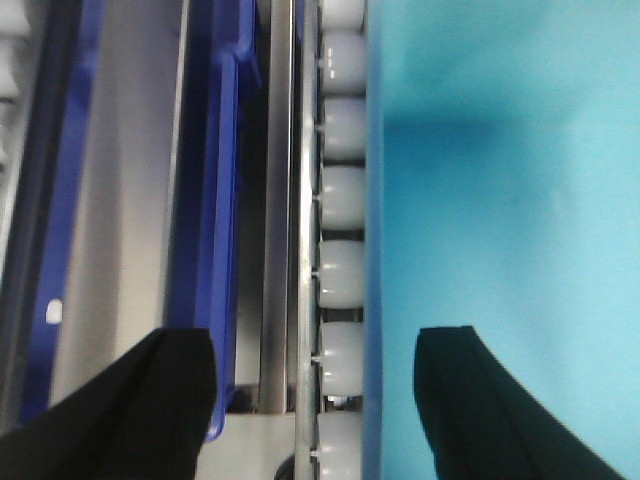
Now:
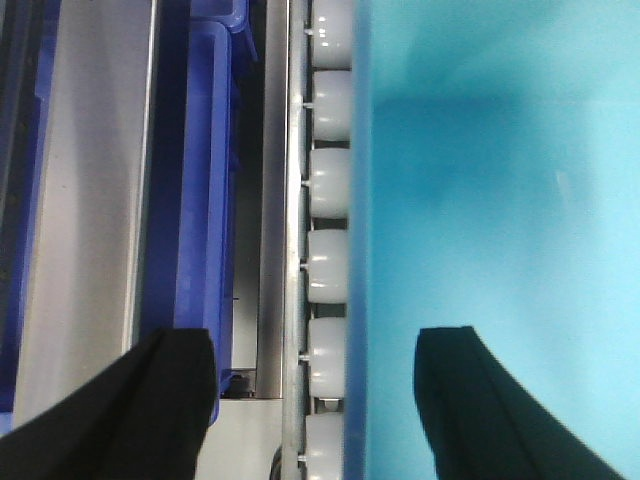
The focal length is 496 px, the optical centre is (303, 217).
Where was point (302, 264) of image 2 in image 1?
[313, 272]
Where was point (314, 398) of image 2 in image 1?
[324, 397]
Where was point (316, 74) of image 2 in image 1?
[326, 100]
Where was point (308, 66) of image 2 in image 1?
[318, 93]
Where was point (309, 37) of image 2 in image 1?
[319, 67]
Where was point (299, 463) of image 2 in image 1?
[311, 458]
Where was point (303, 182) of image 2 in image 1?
[314, 197]
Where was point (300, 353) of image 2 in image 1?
[312, 354]
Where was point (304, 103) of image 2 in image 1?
[315, 126]
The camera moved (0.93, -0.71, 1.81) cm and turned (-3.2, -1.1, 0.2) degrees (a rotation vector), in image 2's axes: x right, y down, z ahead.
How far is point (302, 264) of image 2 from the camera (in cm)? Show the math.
Match in image 1: (313, 272)
Lens distortion: small
Without the rotation = (313, 272) rotated by (3.2, 1.1, -0.2) degrees = (323, 244)
Parallax in x = 323 - 302 = 21 px
Pixels from centre = 323 - 303 = 20 px
Depth = (focal length * move right - pixels from centre * move ahead) / parallax = (496 * 0.93 - 20 * 1.81) / 21 = (461.28 - 36.2) / 21 = 425.08 / 21 = 20.2 cm
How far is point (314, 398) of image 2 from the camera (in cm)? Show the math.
Match in image 1: (324, 397)
Lens distortion: small
Without the rotation = (324, 397) rotated by (3.2, 1.1, -0.2) degrees = (334, 366)
Parallax in y = 366 - 398 = -32 px
Pixels from centre = 366 - 217 = 149 px
Depth = (focal length * move down - pixels from centre * move ahead) / parallax = (496 * (-0.71) - 149 * 1.81) / (-32) = (-352.16 - 269.69) / (-32) = -621.85 / (-32) = 19.4 cm
